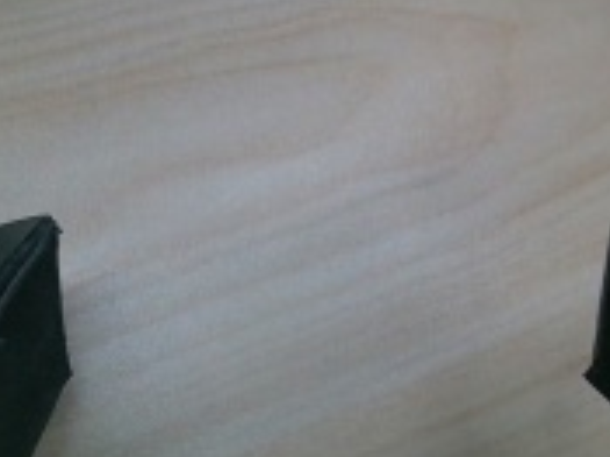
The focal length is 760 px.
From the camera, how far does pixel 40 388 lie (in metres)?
0.09

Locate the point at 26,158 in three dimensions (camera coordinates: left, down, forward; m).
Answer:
(0.046, -0.011, 0.122)

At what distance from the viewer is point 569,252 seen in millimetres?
141

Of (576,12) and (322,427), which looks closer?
(322,427)

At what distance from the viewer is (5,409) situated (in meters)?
0.08

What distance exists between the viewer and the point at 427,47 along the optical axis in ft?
0.48

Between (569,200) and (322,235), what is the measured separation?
0.05 m

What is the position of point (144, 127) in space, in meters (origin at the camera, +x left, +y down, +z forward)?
(0.028, -0.017, 0.128)

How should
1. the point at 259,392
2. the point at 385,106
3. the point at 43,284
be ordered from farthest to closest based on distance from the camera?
the point at 385,106
the point at 259,392
the point at 43,284

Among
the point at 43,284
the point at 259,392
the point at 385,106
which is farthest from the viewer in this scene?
the point at 385,106

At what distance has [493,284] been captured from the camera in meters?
0.14

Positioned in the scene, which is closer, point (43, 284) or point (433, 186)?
point (43, 284)

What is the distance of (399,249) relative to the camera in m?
0.13

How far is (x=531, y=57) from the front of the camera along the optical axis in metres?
0.15

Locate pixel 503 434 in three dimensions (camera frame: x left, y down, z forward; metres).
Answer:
(-0.032, 0.034, 0.127)

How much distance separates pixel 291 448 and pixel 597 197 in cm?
7.5

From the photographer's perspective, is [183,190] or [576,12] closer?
[183,190]

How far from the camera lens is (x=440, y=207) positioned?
0.450 feet

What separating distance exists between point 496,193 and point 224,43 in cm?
5.7

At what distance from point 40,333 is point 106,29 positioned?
6.6 cm

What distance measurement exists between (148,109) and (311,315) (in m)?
0.04

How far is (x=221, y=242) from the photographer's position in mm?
125
